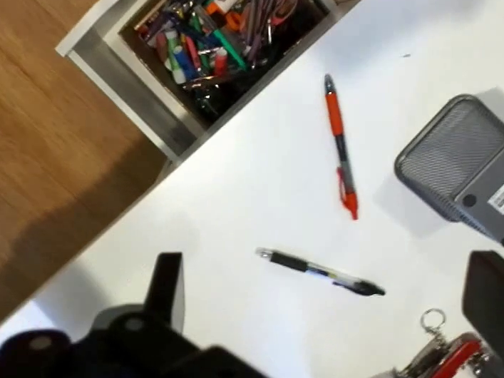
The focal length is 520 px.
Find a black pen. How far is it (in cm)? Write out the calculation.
Location: (360, 286)
Edges: (256, 251), (384, 294)
Size in pixels = sqrt((384 - 256)^2 + (294 - 251)^2) = 135 px
True size ≈ 14.1 cm
Depth = focal length * true size / size in pixels = 520 * 14.1 / 135 = 54.3 cm
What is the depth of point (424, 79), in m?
0.475
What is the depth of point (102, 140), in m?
1.225
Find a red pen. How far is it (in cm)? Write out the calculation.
Location: (347, 186)
Edges: (325, 75), (353, 219)
Size in pixels = sqrt((353 - 325)^2 + (219 - 75)^2) = 147 px
True size ≈ 14.2 cm
Depth = focal length * true size / size in pixels = 520 * 14.2 / 147 = 50.2 cm
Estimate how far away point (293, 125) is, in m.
0.493
